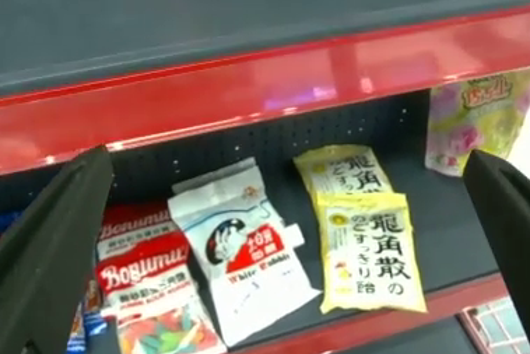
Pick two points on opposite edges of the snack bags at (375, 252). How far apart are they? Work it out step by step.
Actual size ≈ 12.2 cm
Edges: (324, 253), (413, 252)
Apparent size = √((413 - 324)² + (253 - 252)²) = 89 px
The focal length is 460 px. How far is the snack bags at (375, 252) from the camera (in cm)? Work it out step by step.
Distance = focal length · actual size / apparent size = 460 · 12.2 / 89 = 63.1 cm
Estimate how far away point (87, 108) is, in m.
0.253
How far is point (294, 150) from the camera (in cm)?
77.1
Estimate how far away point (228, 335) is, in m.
0.577
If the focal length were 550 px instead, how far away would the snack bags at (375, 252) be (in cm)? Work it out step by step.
Distance = focal length · actual size / apparent size = 550 · 12.2 / 89 = 75.4 cm
